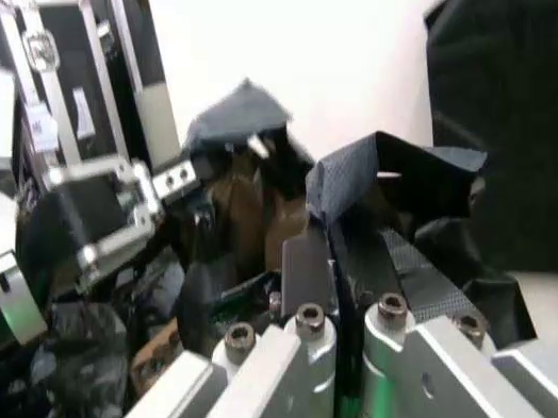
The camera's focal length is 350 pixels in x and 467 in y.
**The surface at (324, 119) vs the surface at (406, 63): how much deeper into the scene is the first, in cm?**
10.5

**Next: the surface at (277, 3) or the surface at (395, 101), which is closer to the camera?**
surface at (395, 101)

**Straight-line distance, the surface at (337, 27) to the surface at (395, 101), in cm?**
12.6

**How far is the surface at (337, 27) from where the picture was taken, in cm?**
53.5

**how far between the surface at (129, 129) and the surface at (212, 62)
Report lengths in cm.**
70.2

